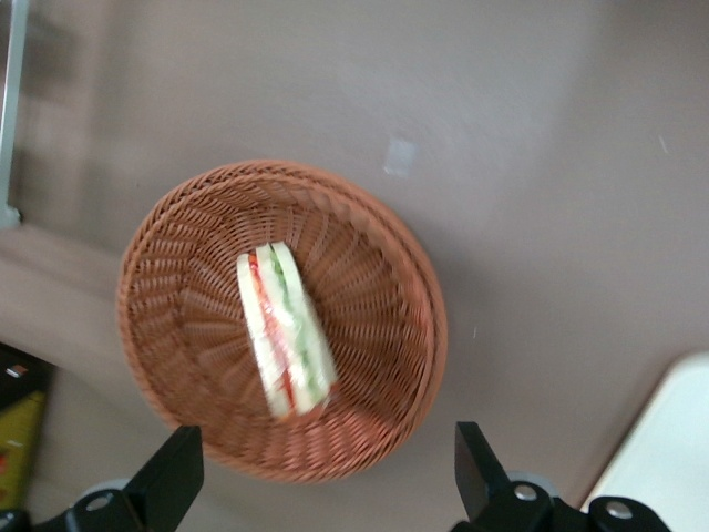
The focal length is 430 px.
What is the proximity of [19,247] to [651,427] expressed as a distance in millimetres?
659

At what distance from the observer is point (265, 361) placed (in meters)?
0.328

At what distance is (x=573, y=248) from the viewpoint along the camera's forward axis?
381 millimetres

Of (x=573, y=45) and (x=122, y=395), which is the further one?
(x=122, y=395)

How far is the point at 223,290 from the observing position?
0.410 metres

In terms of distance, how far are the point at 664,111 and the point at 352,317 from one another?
313 mm

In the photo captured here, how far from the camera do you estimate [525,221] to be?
38.0 cm

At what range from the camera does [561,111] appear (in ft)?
1.171

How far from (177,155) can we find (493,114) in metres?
0.289

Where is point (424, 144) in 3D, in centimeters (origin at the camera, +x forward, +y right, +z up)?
(37.6, 5.9, 11.2)

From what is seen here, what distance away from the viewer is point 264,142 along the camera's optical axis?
15.44 inches

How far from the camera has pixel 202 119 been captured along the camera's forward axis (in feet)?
1.292

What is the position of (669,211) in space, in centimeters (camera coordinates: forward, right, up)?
(36.4, 26.6, 5.2)

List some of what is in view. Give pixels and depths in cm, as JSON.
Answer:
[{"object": "sandwich", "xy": [286, 331], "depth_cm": 33.4}]

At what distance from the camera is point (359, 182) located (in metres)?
0.390

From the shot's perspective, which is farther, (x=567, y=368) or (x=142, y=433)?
(x=142, y=433)

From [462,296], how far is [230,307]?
0.723 feet
